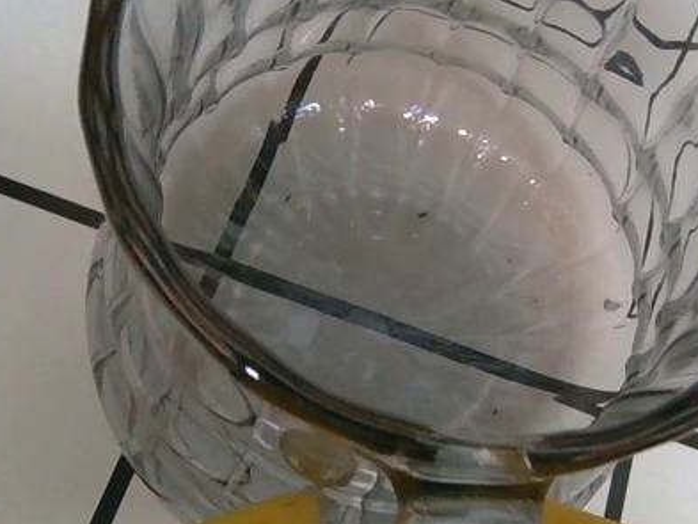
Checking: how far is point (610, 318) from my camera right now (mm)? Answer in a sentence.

Looking through the camera, point (610, 318) is about 162 mm away.

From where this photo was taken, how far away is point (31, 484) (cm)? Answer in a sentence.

Relative to the camera, point (31, 484) sits at a depth of 13.9 cm.

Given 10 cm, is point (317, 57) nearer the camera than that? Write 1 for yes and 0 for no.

0

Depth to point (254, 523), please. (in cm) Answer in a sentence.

The distance between the lens and point (254, 523) is 8.2 cm.

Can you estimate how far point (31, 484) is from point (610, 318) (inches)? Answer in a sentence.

A straight line from point (610, 318) to point (31, 484) would be 5.1 in long.

